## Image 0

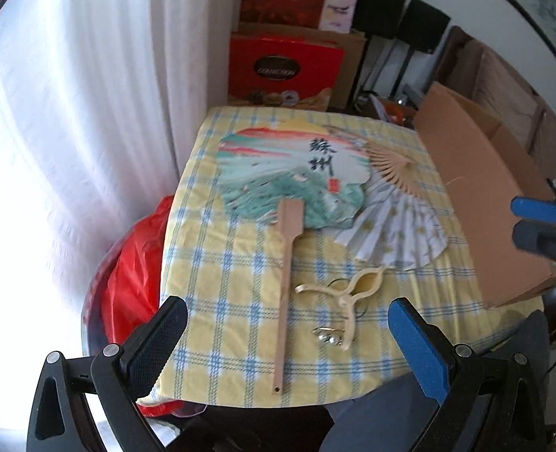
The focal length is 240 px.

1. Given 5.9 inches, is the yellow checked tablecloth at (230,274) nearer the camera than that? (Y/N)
N.
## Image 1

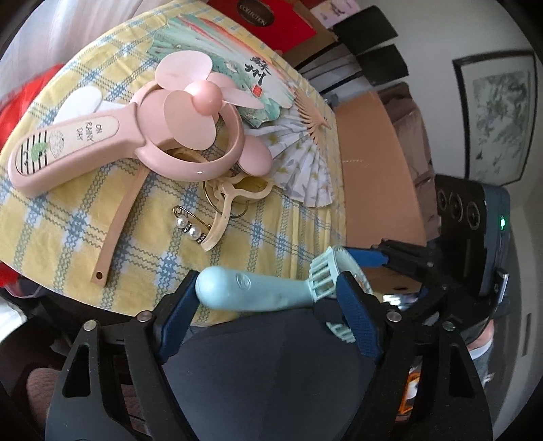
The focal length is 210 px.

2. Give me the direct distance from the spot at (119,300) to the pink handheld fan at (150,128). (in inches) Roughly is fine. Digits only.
4
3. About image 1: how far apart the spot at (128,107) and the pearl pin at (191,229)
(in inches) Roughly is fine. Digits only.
3
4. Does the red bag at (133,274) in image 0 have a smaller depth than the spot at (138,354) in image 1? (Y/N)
N.
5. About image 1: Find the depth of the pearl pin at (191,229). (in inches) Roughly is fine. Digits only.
5
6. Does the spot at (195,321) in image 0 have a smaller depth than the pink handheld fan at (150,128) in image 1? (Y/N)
N.
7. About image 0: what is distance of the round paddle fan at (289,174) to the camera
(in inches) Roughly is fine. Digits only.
11
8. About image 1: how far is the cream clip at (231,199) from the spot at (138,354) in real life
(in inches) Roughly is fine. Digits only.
4
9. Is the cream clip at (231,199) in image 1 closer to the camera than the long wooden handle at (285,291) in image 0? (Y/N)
Y.
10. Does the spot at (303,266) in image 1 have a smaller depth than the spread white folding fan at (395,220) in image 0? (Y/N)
Y.
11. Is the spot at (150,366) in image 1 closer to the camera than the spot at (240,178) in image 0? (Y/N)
Y.
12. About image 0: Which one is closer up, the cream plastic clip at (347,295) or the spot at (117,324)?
cream plastic clip at (347,295)
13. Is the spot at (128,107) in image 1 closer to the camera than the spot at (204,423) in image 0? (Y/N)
Y.
